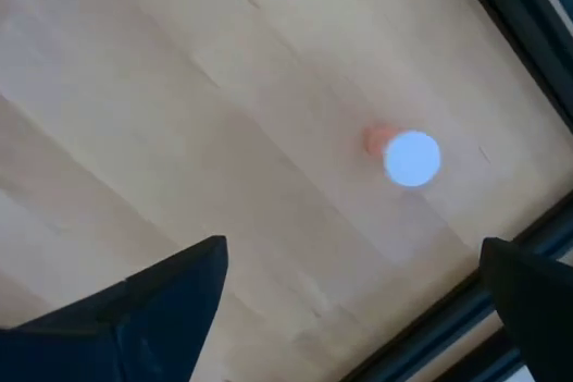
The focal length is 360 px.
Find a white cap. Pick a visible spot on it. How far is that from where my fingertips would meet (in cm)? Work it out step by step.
Where the fingertips would meet: pixel (357, 251), depth: about 10.9 cm
White cap: pixel (412, 150), depth: about 16.7 cm
Ahead = object depth - fingertip depth = 16.7 - 10.9 = 5.8 cm
Right of the fingertips: about 3.2 cm
Down from the fingertips: about -3.8 cm
Distance = sqrt(ahead^2 + right^2 + down^2) = sqrt(5.8^2 + 3.2^2 + (-3.8)^2) = 7.6 cm
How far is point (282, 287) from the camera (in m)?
0.247
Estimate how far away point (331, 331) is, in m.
0.259
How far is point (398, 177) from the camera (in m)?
0.169
